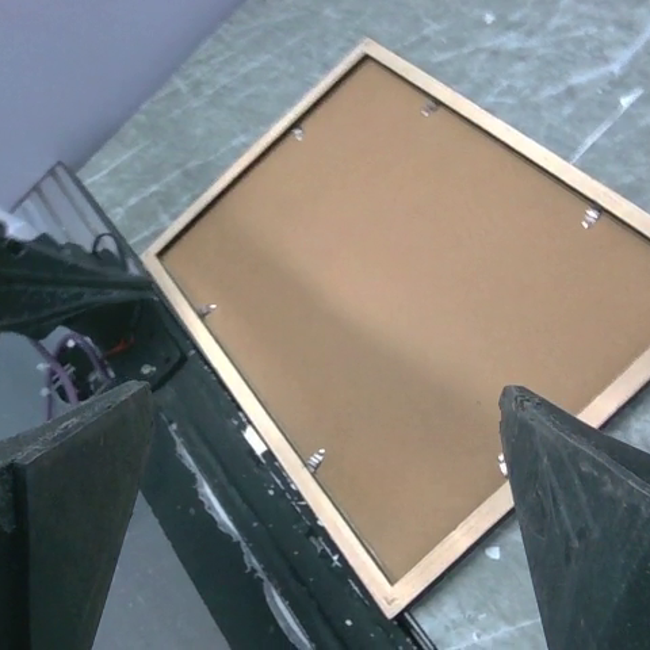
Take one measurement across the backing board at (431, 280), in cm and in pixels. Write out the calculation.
Actual size ≈ 34.4 cm
Edges: (262, 439), (561, 160)
Size in the image = √((561 - 262)² + (439 - 160)²) = 409 px
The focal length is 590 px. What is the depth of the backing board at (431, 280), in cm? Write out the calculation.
Distance = focal length · actual size / size in the image = 590 · 34.4 / 409 = 49.6 cm
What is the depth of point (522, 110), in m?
0.533
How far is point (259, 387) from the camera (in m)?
0.531
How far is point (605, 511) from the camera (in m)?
0.088
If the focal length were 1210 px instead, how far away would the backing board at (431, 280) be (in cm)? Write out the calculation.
Distance = focal length · actual size / size in the image = 1210 · 34.4 / 409 = 101.8 cm
